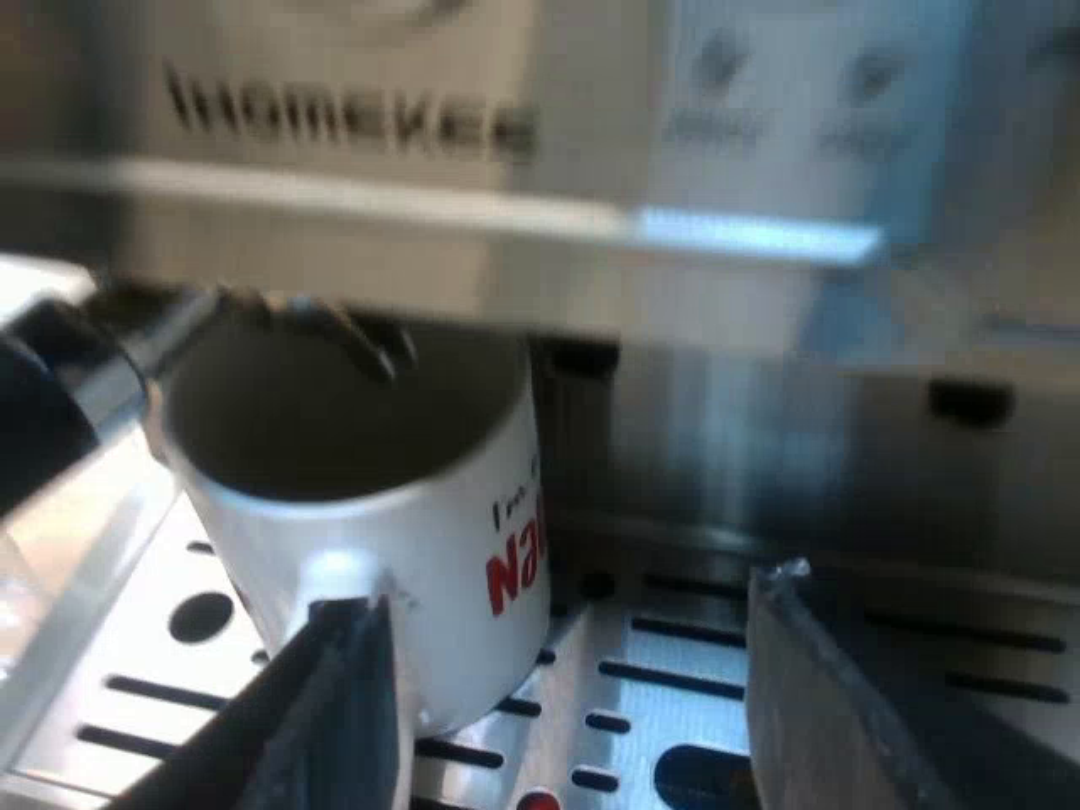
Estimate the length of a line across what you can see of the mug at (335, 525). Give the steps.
True span ≈ 7.6 cm
Edges: (209, 537), (540, 508)
Span in the image = √((540 - 209)² + (537 - 508)²) = 332 px
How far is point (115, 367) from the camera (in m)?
0.171
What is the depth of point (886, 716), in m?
0.085
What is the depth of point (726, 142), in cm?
10.0
